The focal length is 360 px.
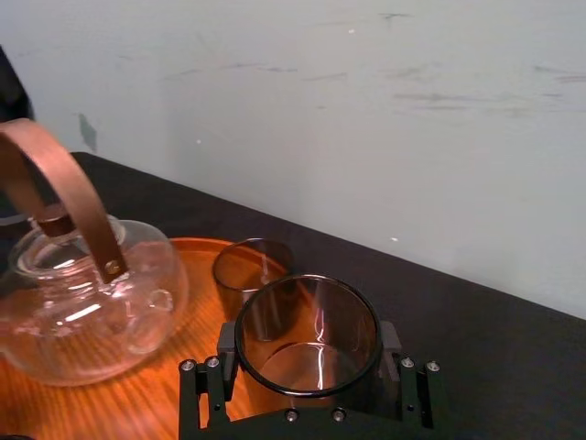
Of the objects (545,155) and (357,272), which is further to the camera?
(357,272)

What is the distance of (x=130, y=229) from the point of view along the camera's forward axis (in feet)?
1.017

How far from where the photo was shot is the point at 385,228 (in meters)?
0.396

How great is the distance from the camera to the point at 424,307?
32.5 centimetres

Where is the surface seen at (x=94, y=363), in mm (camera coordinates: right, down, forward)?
(-143, 99, 256)

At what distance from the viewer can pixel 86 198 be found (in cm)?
21.8

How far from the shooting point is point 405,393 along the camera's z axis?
0.144 m

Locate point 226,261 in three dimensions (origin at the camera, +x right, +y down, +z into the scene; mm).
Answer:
(-58, 31, 308)

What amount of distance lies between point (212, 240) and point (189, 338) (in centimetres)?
12.6

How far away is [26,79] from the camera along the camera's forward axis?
2.602 feet

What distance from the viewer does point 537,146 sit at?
0.273 m

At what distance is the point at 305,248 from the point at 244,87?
0.661 ft

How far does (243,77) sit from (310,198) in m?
0.161

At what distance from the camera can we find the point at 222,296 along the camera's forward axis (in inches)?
11.27

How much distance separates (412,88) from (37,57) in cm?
76.2

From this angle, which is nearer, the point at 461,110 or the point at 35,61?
the point at 461,110

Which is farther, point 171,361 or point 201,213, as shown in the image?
point 201,213

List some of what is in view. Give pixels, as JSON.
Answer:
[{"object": "glass", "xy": [306, 335]}]
